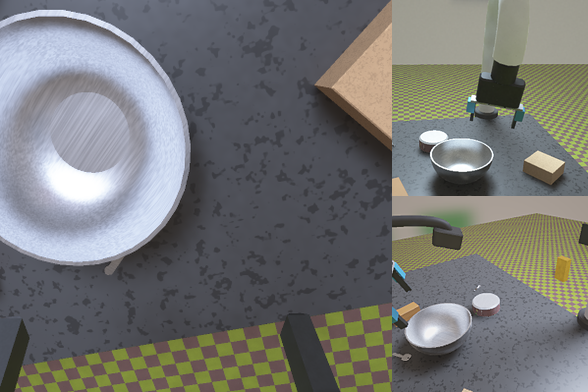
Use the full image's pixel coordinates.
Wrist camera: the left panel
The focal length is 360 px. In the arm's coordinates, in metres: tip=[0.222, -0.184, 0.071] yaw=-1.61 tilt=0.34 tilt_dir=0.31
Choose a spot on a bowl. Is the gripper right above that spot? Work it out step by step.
Bowl: pixel (64, 138)
Where the gripper would land: (173, 209)
Error right in the image ≈ -0.088 m
Error up in the image ≈ 0.032 m
Image right, in the arm's axes = (cos(yaw), sin(yaw)) = (cos(-1.61), sin(-1.61)) = (-0.039, -0.999)
Image up, in the arm's axes = (-sin(yaw), cos(yaw)) = (0.999, -0.039)
Move = error right × image right + error up × image up = -0.088 × (-0.039, -0.999) + 0.032 × (0.999, -0.039) = (0.035, 0.087) m
Goal = tip + move = (0.222, -0.184) + (0.035, 0.087) = (0.257, -0.097) m
Length of the move = √(0.035² + 0.087²) = 0.094 m
Lined up (within 0.02 m)? 0.094 ≥ 0.02, so no
